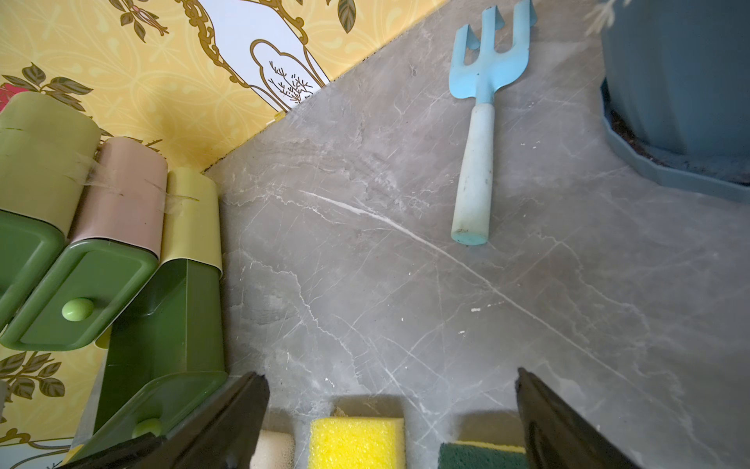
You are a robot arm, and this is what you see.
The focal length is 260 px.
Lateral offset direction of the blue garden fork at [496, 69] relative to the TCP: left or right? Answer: Right
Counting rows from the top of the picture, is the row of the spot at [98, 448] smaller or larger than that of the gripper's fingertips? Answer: Larger
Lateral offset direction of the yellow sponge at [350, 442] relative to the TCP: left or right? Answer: Left
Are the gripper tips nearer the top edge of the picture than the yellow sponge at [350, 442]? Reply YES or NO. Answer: YES
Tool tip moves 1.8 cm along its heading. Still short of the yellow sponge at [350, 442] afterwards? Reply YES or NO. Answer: YES
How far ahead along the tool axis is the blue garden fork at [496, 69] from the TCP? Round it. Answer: 7 in
